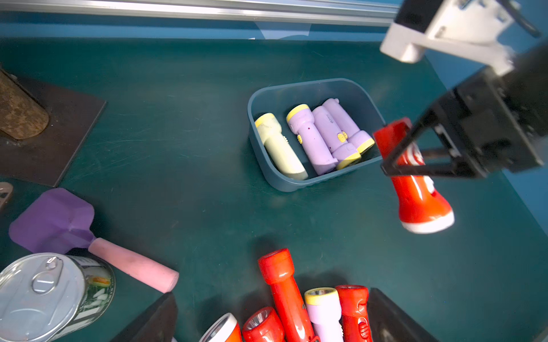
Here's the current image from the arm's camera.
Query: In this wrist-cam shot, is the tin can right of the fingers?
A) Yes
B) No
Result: B
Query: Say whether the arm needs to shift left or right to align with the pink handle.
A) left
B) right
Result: A
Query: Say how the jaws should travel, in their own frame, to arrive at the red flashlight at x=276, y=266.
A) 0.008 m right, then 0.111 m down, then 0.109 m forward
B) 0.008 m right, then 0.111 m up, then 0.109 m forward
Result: A
